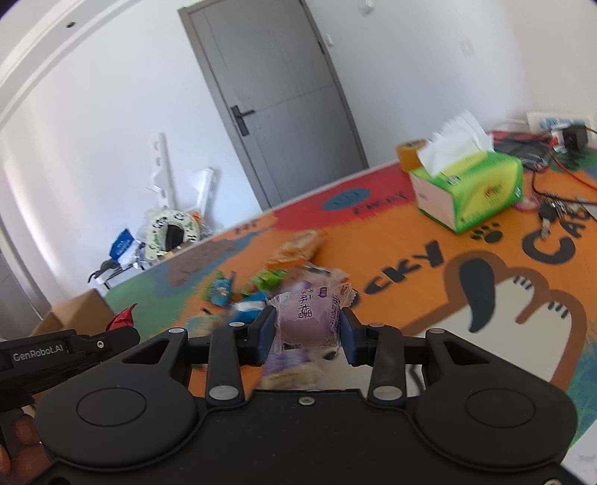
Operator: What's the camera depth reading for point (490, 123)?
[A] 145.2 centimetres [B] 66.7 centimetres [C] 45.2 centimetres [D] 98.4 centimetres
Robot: [B]
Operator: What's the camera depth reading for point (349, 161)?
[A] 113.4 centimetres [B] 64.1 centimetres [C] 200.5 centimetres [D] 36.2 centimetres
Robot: [C]
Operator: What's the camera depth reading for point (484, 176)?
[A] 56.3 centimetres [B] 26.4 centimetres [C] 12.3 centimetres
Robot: [B]
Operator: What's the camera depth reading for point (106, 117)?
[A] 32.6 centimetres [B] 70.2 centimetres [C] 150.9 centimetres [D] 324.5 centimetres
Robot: [C]
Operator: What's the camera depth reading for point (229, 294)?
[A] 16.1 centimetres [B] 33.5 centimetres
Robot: [B]
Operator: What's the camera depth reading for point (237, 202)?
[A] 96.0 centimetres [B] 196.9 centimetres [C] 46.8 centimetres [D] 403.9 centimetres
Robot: [B]
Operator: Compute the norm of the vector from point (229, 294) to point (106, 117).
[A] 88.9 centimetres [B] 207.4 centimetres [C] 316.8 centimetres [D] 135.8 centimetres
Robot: [B]
